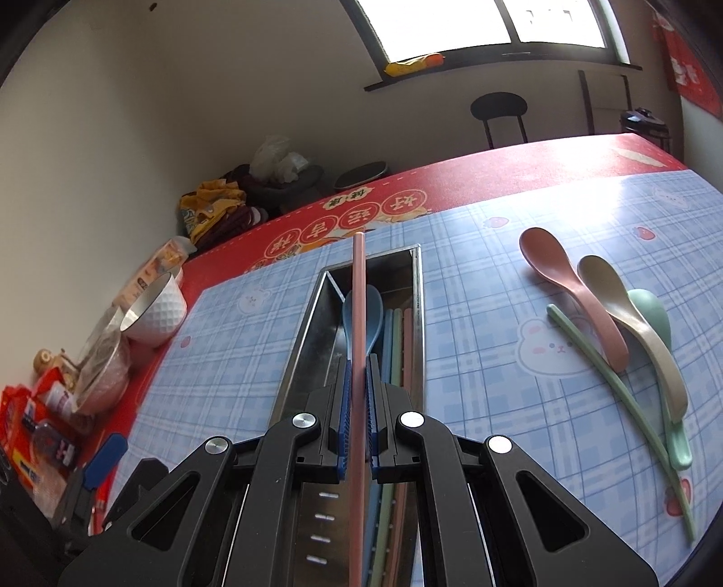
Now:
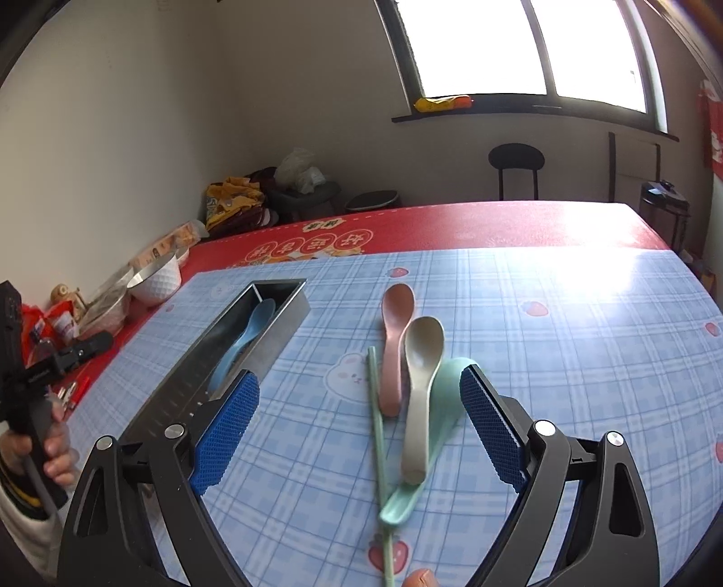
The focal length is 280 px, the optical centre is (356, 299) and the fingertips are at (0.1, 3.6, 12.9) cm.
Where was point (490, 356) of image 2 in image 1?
[647, 283]
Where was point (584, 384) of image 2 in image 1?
[709, 288]
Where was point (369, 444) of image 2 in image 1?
[620, 411]
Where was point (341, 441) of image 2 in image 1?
[593, 424]
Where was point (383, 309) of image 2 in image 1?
[527, 261]
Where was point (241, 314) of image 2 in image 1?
[320, 319]
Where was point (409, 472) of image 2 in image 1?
[679, 410]
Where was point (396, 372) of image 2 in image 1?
[610, 320]
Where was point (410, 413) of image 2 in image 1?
[654, 356]
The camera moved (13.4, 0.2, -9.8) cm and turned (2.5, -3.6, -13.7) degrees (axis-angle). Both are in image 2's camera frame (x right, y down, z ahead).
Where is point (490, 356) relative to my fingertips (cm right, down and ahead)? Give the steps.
In image 1: (647, 283)
Lens distortion: too large to triangulate
Depth ≈ 21.7 cm
Right of the camera ≈ 11.4 cm
Down from the camera ≈ 4.9 cm
From the fingertips = (right, down, depth) - fingertips = (11.4, 4.9, 21.7) - (0.1, 3.6, 12.9) = (11.3, 1.3, 8.8) cm
If I closed now, would that point be between the fingertips? no
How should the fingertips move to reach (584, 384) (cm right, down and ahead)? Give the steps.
In image 1: (709, 288)
Lens distortion: too large to triangulate
Depth ≈ 16.0 cm
Right of the camera ≈ 18.1 cm
Down from the camera ≈ 6.7 cm
From the fingertips = (right, down, depth) - fingertips = (18.1, 6.7, 16.0) - (0.1, 3.6, 12.9) = (18.0, 3.1, 3.1) cm
If I closed now, would that point be between the fingertips? no
